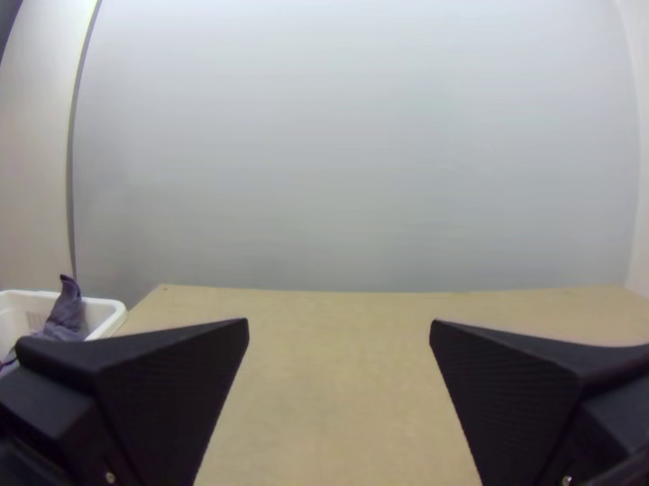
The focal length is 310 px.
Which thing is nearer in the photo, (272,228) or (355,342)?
(355,342)

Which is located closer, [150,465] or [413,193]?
[150,465]

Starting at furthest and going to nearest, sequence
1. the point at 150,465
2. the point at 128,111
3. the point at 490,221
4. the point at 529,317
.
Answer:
the point at 490,221
the point at 128,111
the point at 529,317
the point at 150,465

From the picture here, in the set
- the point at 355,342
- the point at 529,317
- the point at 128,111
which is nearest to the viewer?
the point at 355,342

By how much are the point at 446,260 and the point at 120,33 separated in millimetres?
1004

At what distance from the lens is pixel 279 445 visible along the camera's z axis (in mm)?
187

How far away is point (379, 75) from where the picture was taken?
59.2 centimetres

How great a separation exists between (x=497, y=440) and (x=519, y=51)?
0.89 meters

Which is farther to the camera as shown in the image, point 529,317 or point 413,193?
point 413,193

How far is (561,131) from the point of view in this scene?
645 mm

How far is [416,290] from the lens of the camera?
2.361 ft

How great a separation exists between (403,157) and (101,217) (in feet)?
2.41

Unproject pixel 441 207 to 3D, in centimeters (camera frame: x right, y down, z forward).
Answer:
(26.7, -8.3, 67.7)

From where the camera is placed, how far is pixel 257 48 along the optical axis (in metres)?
0.56

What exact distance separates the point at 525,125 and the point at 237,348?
83.8 centimetres

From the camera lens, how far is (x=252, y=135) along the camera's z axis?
2.002 ft

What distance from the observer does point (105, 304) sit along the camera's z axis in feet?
1.25

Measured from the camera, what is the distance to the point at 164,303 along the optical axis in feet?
1.29

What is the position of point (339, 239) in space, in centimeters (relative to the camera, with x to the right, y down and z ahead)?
(3.2, -0.7, 67.6)

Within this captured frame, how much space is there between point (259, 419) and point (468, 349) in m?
0.19

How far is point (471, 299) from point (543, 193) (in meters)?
0.48

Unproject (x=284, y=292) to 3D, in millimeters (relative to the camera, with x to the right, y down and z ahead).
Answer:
(-60, 74, 456)

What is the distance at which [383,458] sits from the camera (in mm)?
177
